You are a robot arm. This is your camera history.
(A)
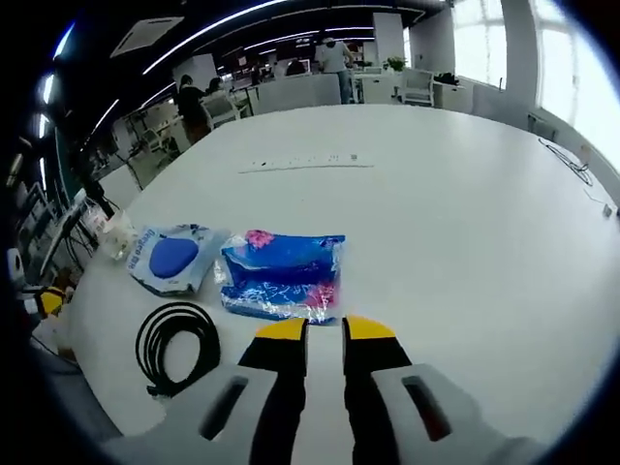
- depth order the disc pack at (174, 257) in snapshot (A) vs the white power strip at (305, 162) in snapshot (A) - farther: white power strip
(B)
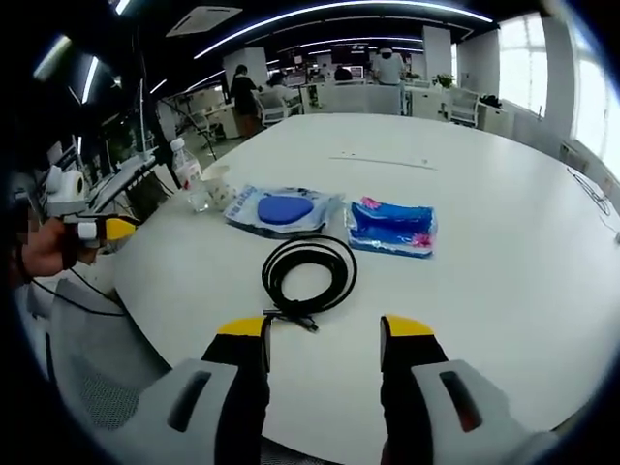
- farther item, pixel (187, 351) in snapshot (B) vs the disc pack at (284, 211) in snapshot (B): disc pack at (284, 211) in snapshot (B)
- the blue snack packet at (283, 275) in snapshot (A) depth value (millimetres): 205
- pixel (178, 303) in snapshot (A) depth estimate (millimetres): 197
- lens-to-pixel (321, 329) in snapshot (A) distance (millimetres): 176
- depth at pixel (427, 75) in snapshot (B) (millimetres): 3278
